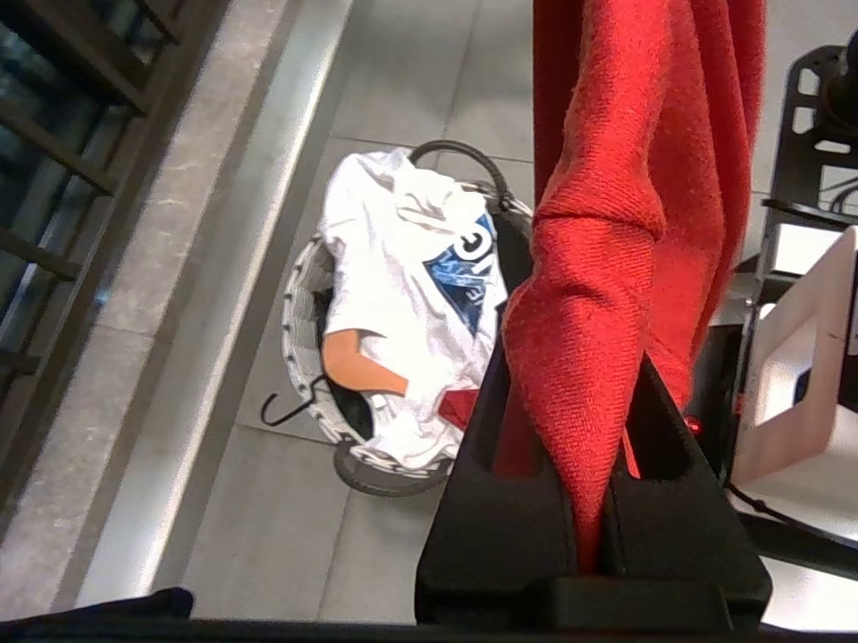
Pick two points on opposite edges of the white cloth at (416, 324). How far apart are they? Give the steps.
True size ≈ 40.4 cm
Edge pixels: (405, 150), (426, 466)
Size in pixels = √((426 − 405)² + (466 − 150)²) = 317 px
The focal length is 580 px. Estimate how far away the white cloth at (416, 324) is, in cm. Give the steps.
Distance from the camera = focal length × true size ÷ size in pixels = 580 × 40.4 ÷ 317 = 73.9 cm
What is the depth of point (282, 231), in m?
1.064
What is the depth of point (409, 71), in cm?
120.5
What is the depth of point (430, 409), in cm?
75.2
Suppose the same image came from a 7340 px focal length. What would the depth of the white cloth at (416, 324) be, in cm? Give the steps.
Distance from the camera = focal length × true size ÷ size in pixels = 7340 × 40.4 ÷ 317 = 935.4 cm
